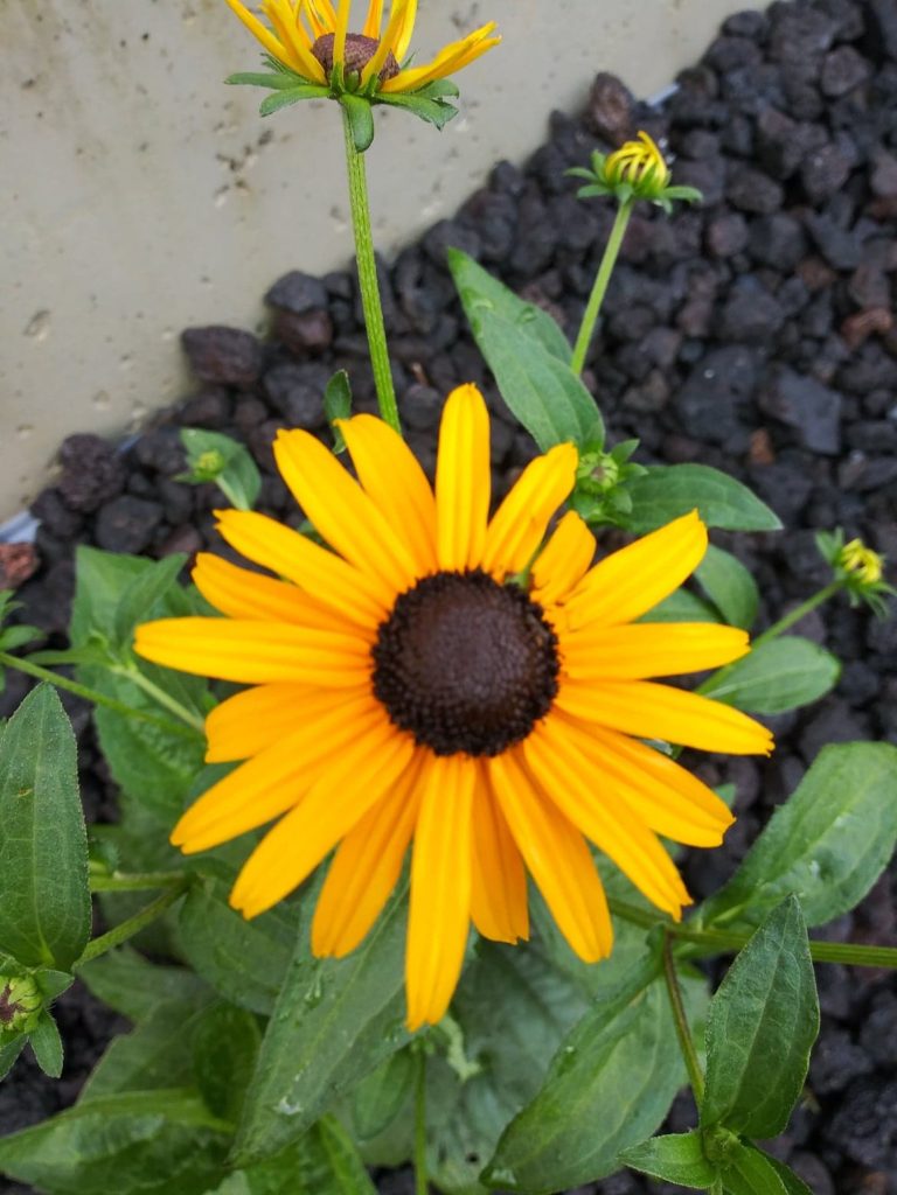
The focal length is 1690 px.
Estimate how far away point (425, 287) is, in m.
0.326
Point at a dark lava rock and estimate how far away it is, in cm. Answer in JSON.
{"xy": [805, 410], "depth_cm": 33.0}
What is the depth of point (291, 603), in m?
0.183
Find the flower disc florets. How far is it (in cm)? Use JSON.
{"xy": [465, 664], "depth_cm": 17.8}
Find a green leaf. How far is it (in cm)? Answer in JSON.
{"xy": [326, 1035], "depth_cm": 19.8}
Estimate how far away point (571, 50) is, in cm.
32.5
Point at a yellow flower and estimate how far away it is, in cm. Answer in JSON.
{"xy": [451, 701], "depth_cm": 17.9}
